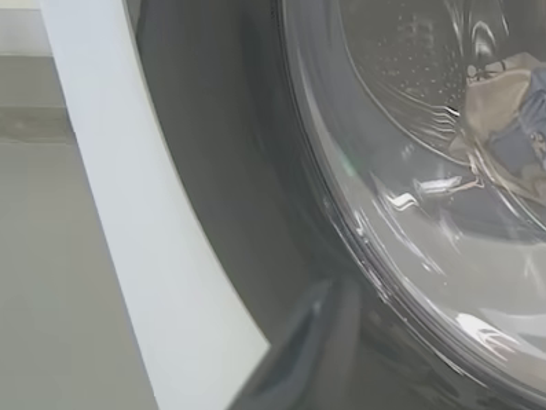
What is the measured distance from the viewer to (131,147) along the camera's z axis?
47.5 centimetres

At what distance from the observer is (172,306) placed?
1.760 ft

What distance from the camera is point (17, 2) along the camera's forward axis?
4.694 feet

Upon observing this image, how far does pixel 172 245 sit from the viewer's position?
0.509 m

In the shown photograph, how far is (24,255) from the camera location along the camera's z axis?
110.5 cm

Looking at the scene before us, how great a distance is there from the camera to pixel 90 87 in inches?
18.21

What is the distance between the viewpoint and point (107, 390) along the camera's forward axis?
84.1 centimetres
